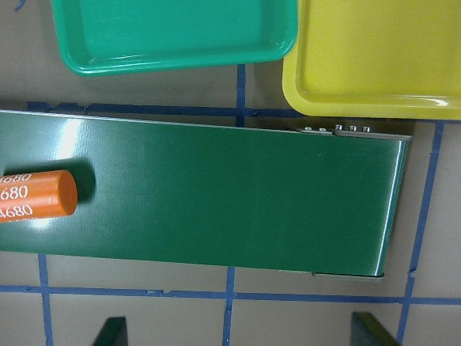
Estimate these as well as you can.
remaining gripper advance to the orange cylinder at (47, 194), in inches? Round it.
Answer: 8in along the approach axis.
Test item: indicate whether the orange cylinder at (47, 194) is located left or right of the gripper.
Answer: Should be left.
